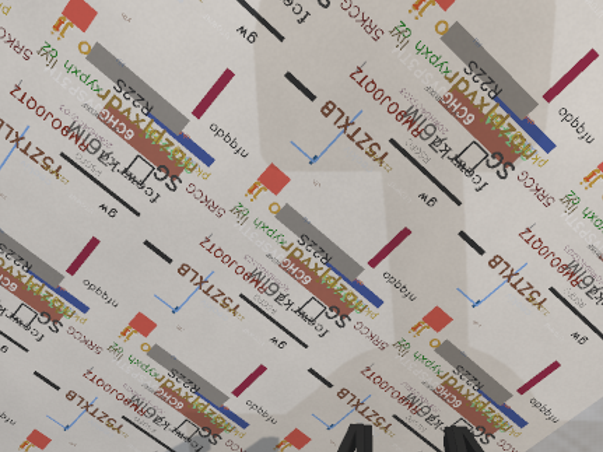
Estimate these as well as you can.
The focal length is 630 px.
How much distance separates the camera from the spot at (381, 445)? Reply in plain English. About 18.6 centimeters from the camera.
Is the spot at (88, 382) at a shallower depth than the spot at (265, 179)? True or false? false
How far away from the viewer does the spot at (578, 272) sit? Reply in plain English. 16.0 centimeters.
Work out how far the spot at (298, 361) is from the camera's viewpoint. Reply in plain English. The camera is 17.7 centimeters from the spot at (298, 361).
